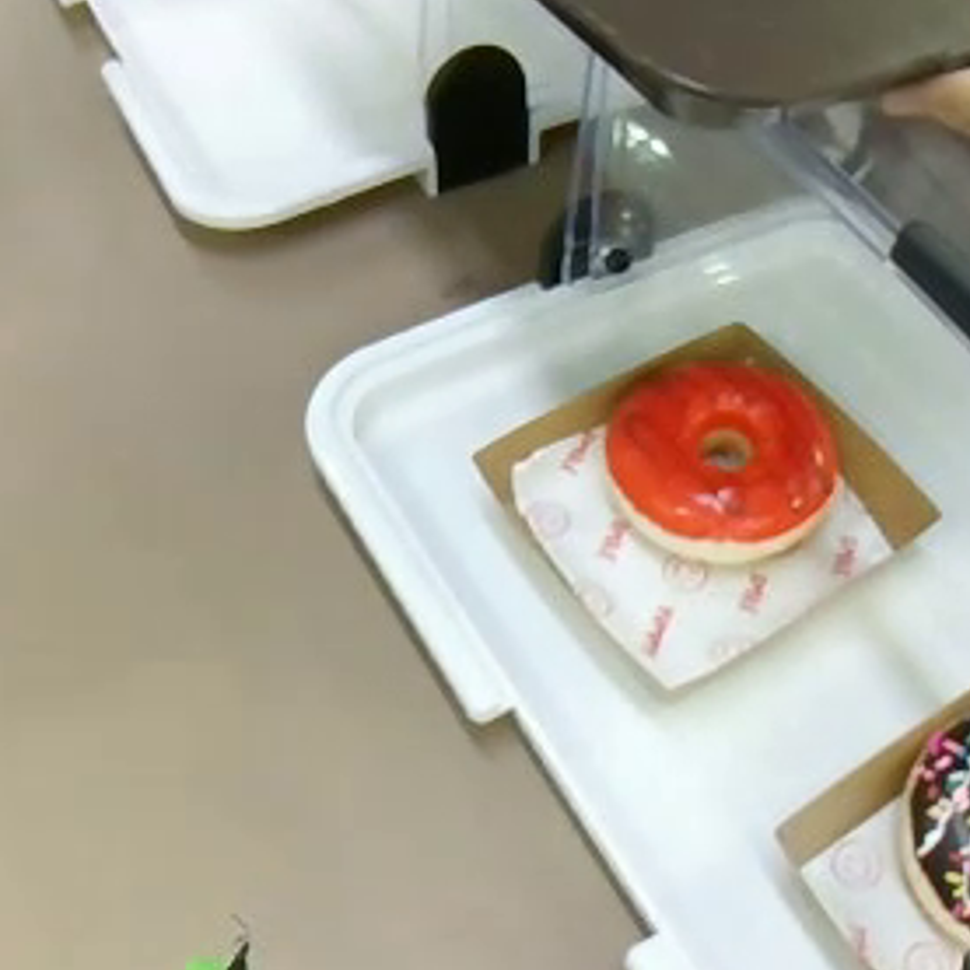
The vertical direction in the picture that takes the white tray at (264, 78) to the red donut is down.
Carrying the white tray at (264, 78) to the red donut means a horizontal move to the right in the frame.
